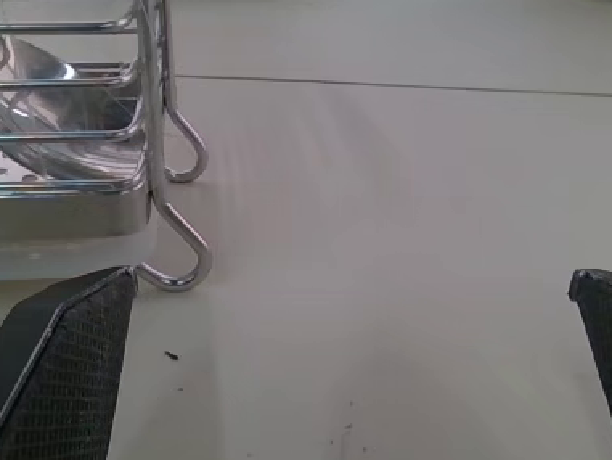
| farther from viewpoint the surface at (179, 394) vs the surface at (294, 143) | surface at (294, 143) |
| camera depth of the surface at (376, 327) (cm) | 14.0 |
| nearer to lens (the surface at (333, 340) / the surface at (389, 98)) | surface at (333, 340) |
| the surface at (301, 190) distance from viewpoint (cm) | 19.1 |
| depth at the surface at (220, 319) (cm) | 13.9 |
